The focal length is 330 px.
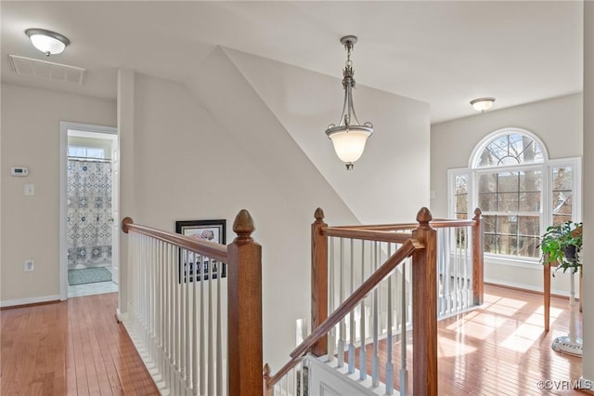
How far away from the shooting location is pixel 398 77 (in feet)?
12.4

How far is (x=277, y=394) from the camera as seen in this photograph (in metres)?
3.65

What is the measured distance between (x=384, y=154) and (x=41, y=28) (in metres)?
3.66

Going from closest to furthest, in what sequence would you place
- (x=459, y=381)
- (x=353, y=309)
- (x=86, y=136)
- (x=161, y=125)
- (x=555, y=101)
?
(x=353, y=309) < (x=459, y=381) < (x=161, y=125) < (x=555, y=101) < (x=86, y=136)

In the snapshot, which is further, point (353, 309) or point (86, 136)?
point (86, 136)

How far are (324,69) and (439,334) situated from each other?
2.89 m

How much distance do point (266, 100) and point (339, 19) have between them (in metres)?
1.04

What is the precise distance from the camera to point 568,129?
4414 millimetres

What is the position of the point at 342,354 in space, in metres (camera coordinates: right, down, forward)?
(0.31, 1.06, 2.25)

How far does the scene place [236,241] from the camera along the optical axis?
44.5 inches

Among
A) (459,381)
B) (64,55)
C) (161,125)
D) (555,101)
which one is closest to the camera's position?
(459,381)

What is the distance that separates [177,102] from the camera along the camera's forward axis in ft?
12.8

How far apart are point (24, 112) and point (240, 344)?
4.25 meters

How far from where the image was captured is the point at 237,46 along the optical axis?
10.0ft

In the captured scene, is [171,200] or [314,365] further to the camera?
[171,200]

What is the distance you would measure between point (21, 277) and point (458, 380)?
178 inches

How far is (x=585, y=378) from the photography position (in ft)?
6.66

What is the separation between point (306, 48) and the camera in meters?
3.09

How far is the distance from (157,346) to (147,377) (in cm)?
23

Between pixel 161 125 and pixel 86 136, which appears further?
pixel 86 136

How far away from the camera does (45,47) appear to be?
9.10 feet

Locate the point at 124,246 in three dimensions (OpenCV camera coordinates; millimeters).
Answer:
(-1806, 511, 3482)

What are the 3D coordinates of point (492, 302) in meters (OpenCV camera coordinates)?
(2.43, 1.30, 4.14)
